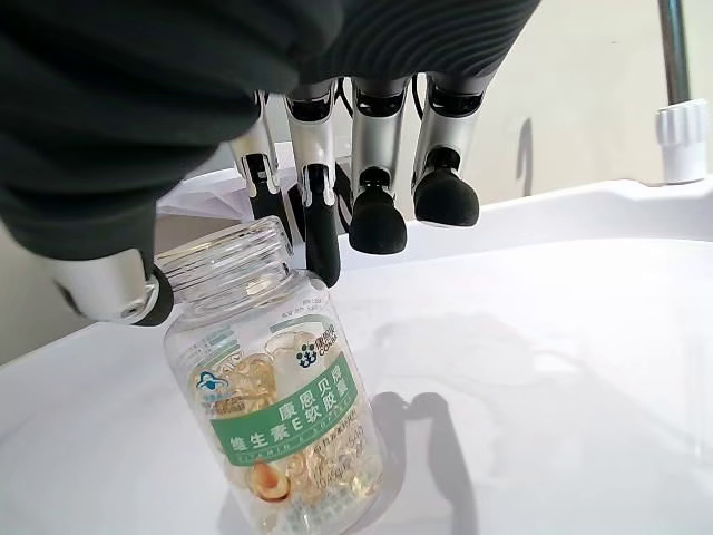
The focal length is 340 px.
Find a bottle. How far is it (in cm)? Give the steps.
Pixel: (261, 362)
Edges: (195, 413), (350, 356)
Apparent span = √((350 - 195)² + (413 - 356)²) = 165 px
Physical span ≈ 4.1 cm
Depth = focal length × physical span / apparent span = 340 × 4.1 / 165 = 8.4 cm
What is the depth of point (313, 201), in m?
0.106
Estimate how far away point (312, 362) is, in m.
0.085
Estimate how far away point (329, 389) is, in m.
0.087
